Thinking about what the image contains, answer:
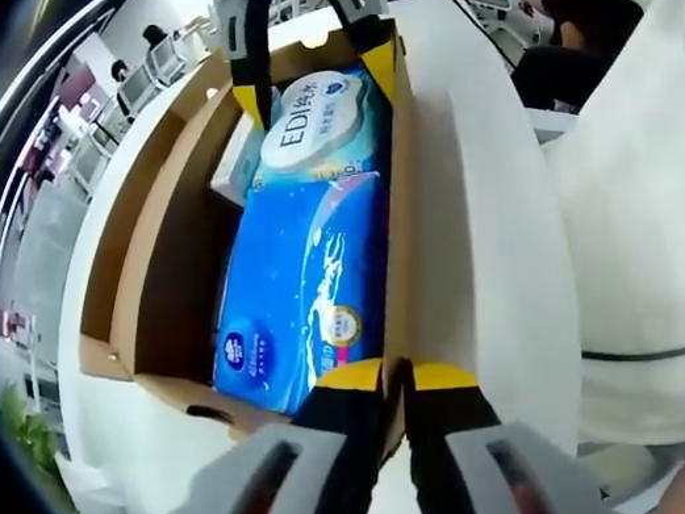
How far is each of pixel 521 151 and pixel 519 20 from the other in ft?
6.55

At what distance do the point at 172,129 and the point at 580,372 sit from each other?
486 millimetres

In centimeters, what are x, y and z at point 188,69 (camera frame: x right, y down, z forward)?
(-146.6, -161.5, 177.9)

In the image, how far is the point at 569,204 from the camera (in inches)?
5.89

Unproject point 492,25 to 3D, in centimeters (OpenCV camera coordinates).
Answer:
(96.7, -160.0, 119.5)

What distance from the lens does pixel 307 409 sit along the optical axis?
0.239ft

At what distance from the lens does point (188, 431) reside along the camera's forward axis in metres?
0.20

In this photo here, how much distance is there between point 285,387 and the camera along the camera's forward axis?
0.408 feet

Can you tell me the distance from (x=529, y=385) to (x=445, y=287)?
0.284 feet

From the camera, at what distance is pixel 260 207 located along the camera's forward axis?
0.17m

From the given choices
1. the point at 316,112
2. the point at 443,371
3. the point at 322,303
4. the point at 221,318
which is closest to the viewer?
the point at 443,371

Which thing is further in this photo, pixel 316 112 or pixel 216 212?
pixel 216 212

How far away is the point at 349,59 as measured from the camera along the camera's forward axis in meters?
0.21

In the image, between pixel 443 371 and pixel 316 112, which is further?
pixel 316 112

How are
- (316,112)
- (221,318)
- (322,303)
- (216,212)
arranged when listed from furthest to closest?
(216,212) → (316,112) → (221,318) → (322,303)

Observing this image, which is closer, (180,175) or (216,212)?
(180,175)

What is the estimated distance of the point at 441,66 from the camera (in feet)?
0.79

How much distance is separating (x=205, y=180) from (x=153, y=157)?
0.554ft

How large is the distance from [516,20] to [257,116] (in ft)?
6.95

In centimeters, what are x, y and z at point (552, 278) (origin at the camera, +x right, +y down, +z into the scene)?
(13.5, 1.6, 14.2)

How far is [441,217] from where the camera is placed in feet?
0.61

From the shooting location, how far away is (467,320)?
0.16 metres

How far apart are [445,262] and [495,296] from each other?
4.0cm
